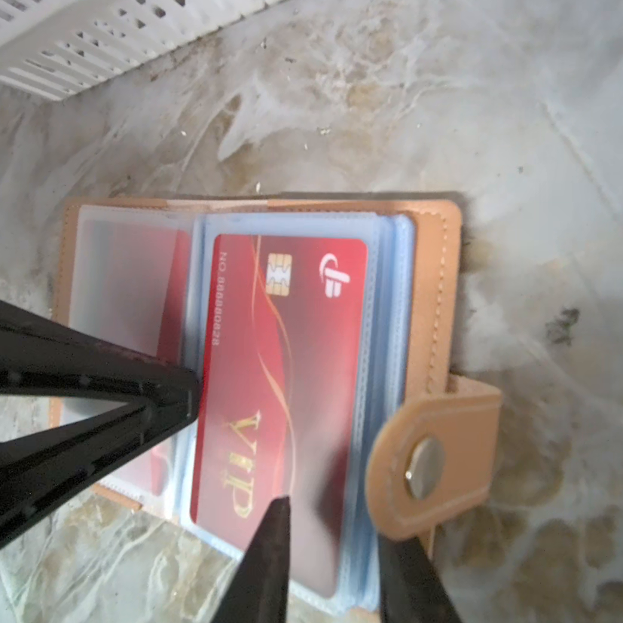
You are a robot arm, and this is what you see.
Prompt: tcp to the white slotted basket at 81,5 along the approach axis, how far
1. 6.8 inches 2. 4.3 inches 3. 2.8 inches
Response: 3

Prompt: What planar move lines the claw up with the white slotted basket, no forward motion?
1. right 2.8 inches / down 4.1 inches 2. left 2.8 inches / down 4.1 inches 3. left 2.8 inches / up 4.1 inches 4. right 2.8 inches / up 4.1 inches
Response: 3

Prompt: How far is the tan card holder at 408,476 displaced vertically from the end effector's aim, in the end effector frame?
1. down 1.1 inches 2. up 1.1 inches
Response: 2

Prompt: Vertically, in the gripper's view, how far is the red VIP credit card at 284,306 from the jaws' center line?
1. down 1.3 inches 2. up 1.3 inches
Response: 2

Prompt: what's the side-to-side gap from the fingers to the tan card holder
Response: right 0.5 inches

Prompt: Left or right: where is the red VIP credit card at 284,306 relative to the jaws?
1. left 2. right
Response: 1

